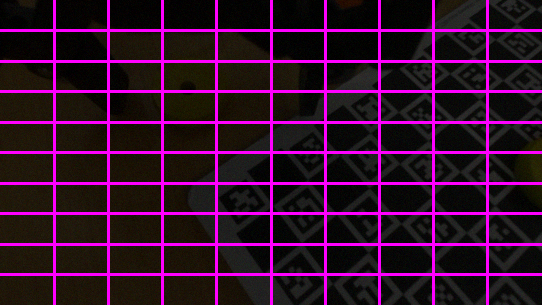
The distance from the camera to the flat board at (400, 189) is 14.6 cm.
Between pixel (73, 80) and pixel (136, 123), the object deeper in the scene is pixel (136, 123).
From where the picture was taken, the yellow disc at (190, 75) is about 15.9 cm away.
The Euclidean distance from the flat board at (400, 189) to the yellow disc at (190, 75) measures 11.3 cm.
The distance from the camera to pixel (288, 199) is 14.2 cm.
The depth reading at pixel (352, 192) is 14.4 cm.
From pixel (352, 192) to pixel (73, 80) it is 12.3 cm.
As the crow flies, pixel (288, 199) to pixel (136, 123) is 8.4 cm.
